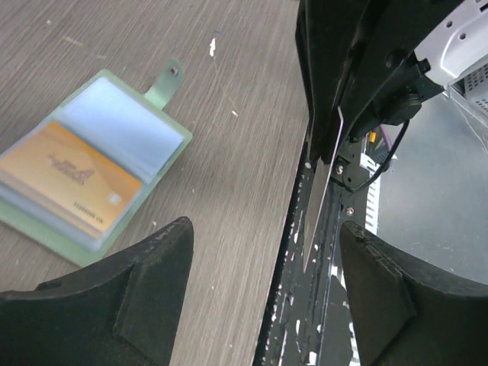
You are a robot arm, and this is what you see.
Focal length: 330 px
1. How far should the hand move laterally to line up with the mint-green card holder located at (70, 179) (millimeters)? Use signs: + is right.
-150
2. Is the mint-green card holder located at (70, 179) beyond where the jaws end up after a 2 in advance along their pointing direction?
yes
